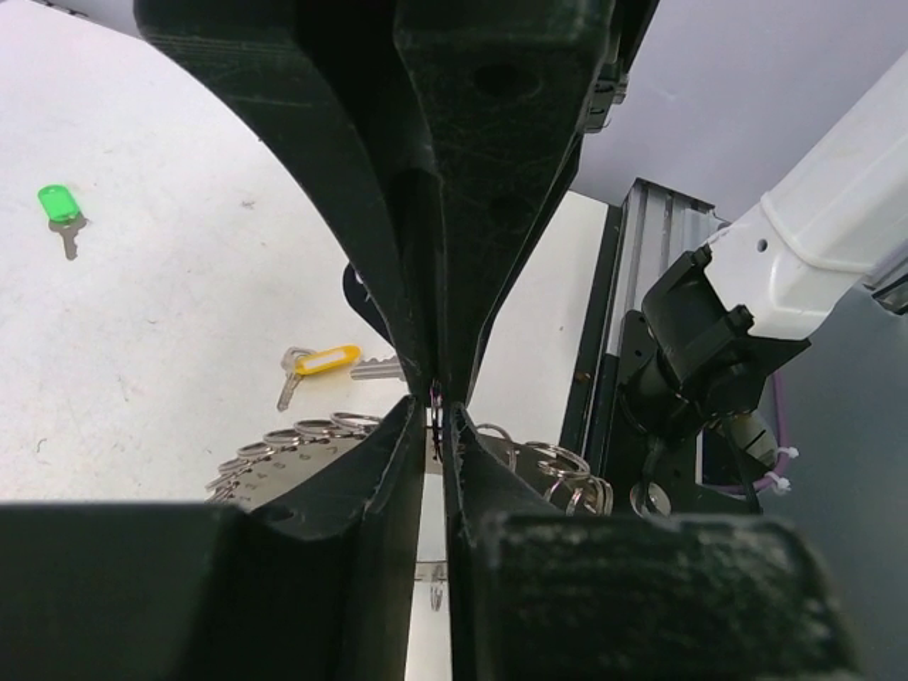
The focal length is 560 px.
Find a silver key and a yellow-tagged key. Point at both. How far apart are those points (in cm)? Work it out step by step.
Silver key: pixel (376, 365), depth ~ 42.1 cm
Yellow-tagged key: pixel (342, 355), depth ~ 40.6 cm
Difference across the image ~ 2.4 cm
Depth difference = 42.1 - 40.6 = 1.5 cm
Straight-line distance = sqrt(difference across the image**2 + depth difference**2) = sqrt(2.4**2 + 1.5**2) = 2.8 cm
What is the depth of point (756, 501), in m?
0.42
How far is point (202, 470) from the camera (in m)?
0.35
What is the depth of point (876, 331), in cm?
56.2
